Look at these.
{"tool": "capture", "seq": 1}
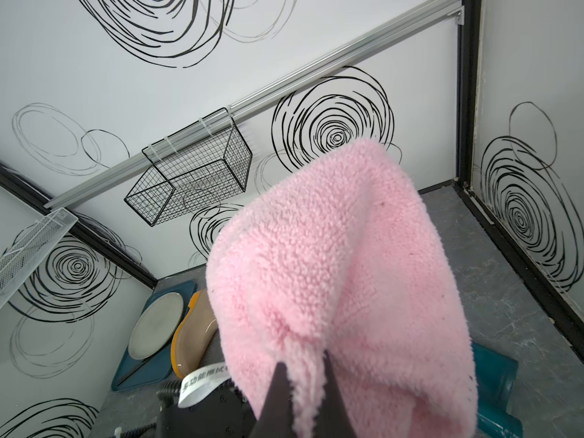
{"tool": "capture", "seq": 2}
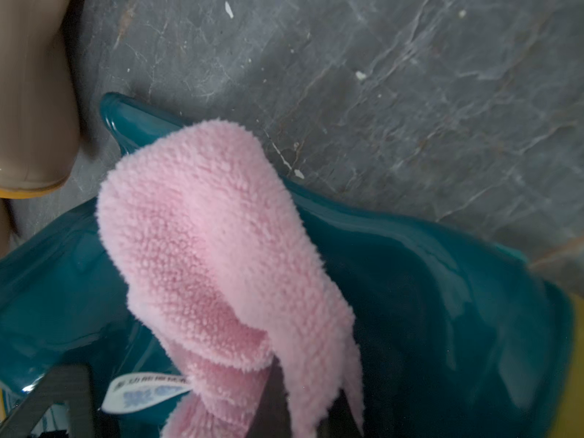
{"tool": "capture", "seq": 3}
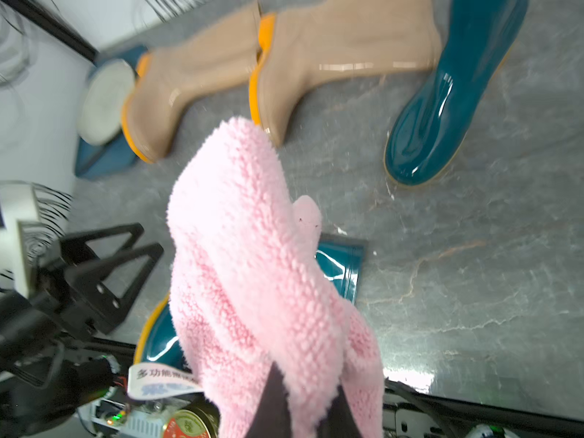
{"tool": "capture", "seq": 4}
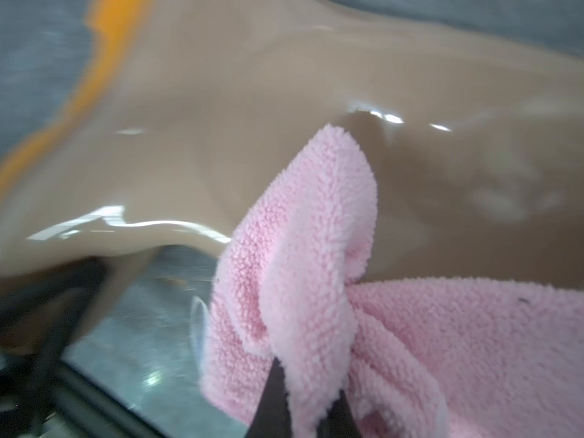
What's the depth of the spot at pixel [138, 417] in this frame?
Maybe 22.3cm.

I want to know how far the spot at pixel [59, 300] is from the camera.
Roughly 13.1cm from the viewpoint.

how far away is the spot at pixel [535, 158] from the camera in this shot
11.0cm, roughly.

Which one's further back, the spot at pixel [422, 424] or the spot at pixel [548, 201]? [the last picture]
The spot at pixel [548, 201] is the farther one.

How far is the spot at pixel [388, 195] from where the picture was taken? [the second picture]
10.4cm, roughly.

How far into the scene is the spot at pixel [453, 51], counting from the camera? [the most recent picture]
12.0cm from the camera.

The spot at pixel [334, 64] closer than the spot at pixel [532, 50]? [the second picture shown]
No

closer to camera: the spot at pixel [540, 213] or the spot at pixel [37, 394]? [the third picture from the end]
The spot at pixel [540, 213] is in front.

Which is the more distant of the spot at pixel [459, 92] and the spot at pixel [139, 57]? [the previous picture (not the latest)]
The spot at pixel [139, 57] lies farther out.

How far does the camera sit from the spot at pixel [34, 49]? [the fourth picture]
Somewhere near 25.7cm.

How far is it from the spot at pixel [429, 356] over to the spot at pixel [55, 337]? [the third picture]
Approximately 40.2cm.

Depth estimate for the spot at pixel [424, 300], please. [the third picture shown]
Approximately 30.3cm.

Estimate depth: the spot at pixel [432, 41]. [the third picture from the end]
Depth: 8.8cm.

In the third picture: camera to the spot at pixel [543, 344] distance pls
I'd say 25.1cm.

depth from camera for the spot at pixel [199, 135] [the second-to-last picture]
It's about 51.0cm away.

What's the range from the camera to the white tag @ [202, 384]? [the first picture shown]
Estimated at 23.5cm.

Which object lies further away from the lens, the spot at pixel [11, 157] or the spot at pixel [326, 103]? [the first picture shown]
The spot at pixel [11, 157] is more distant.

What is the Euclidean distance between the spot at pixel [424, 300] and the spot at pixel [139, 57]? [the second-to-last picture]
Around 78.7cm.

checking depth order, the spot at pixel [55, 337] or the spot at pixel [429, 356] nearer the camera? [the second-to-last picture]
The spot at pixel [55, 337] is closer.

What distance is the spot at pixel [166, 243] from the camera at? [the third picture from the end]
8.1cm, roughly.

